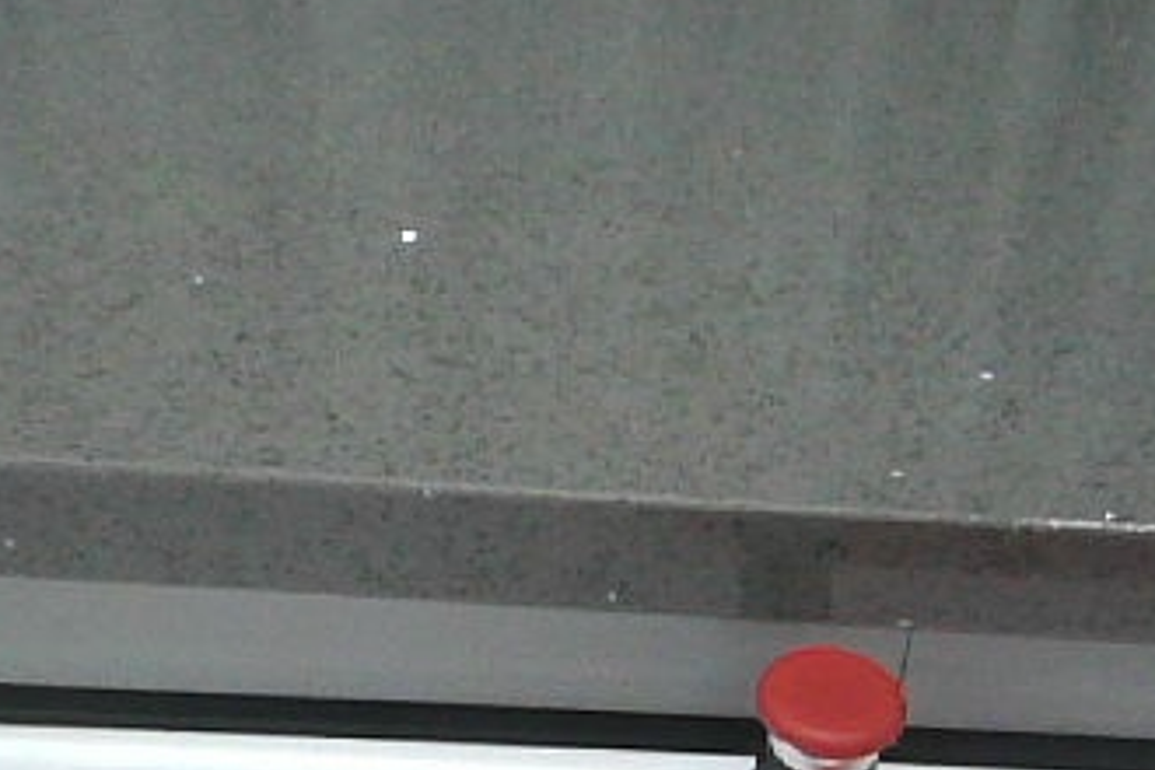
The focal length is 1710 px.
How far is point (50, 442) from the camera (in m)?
0.474
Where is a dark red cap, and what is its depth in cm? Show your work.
Pixel: (831, 701)
Endpoints: (757, 703), (904, 703)
Size in pixels = 904 - 757 = 147 px
Real size ≈ 3.7 cm
Distance from the camera = focal length · real size / size in pixels = 1710 · 3.7 / 147 = 43.0 cm
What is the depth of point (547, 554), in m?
0.480
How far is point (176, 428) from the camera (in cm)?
48.3
